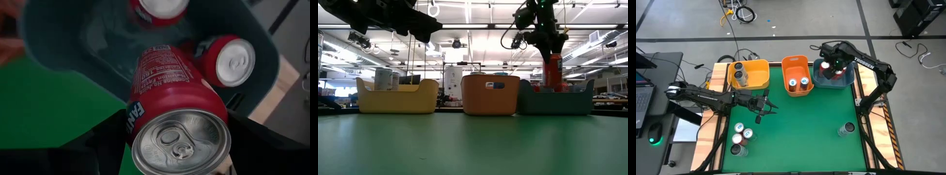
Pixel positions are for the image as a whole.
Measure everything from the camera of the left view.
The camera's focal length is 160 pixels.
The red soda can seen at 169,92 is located 3.3 cm from the end effector's fingertips.
